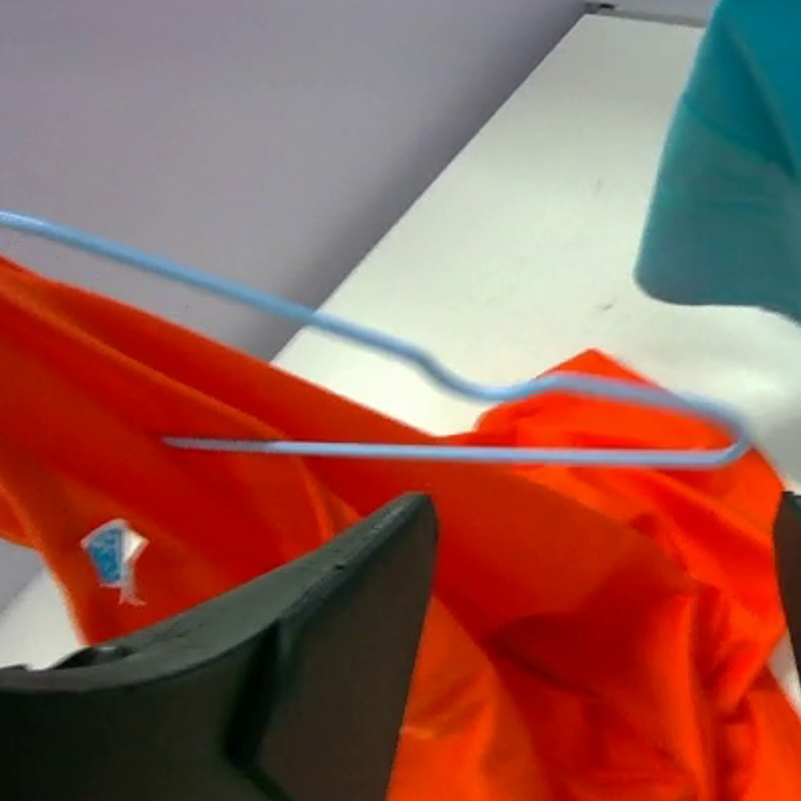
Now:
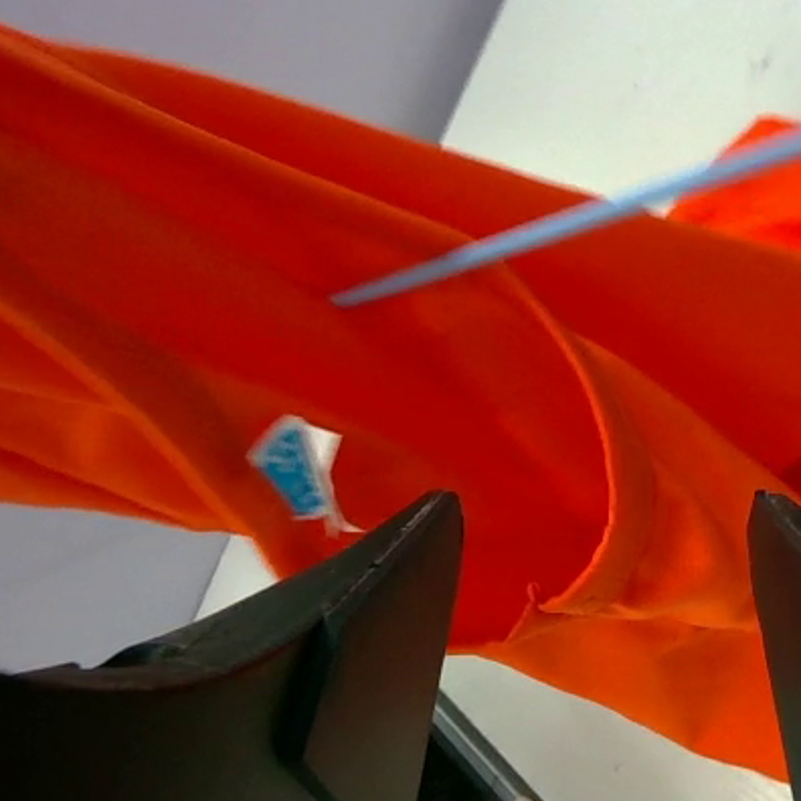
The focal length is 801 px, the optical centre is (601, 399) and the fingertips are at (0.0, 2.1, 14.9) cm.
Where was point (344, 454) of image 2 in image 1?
[149, 552]
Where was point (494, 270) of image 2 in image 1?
[298, 457]
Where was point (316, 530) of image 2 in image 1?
[114, 597]
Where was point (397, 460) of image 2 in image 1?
[190, 560]
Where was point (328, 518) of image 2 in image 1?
[124, 590]
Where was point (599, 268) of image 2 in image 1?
[380, 472]
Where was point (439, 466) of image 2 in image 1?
[223, 569]
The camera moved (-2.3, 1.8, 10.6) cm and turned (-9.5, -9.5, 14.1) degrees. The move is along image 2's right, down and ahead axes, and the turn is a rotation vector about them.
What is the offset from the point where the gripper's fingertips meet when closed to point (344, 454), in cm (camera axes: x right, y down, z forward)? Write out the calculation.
Same point in image 1: (149, 552)
Lens distortion: too large to triangulate
Depth ≈ 18.1 cm
Right of the camera = (x - centre x) · depth / focal length = (344 - 601) · 18.1 / 801 = -5.8 cm
Down from the camera = (y - centre y) · depth / focal length = (454 - 399) · 18.1 / 801 = 1.2 cm
From the fingertips = (right, down, depth) - fingertips = (-5.8, 1.2, 18.1) - (0.0, 2.1, 14.9) = (-5.8, -0.9, 3.2) cm
Between the fingers? no
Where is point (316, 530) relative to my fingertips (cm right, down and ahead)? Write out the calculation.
Same point in image 1: (114, 597)
Lens distortion: too large to triangulate
Depth ≈ 18.0 cm
Right of the camera = (x - centre x) · depth / focal length = (316 - 601) · 18.0 / 801 = -6.4 cm
Down from the camera = (y - centre y) · depth / focal length = (530 - 399) · 18.0 / 801 = 2.9 cm
From the fingertips = (right, down, depth) - fingertips = (-6.4, 2.9, 18.0) - (0.0, 2.1, 14.9) = (-6.4, 0.8, 3.1) cm
Between the fingers? no
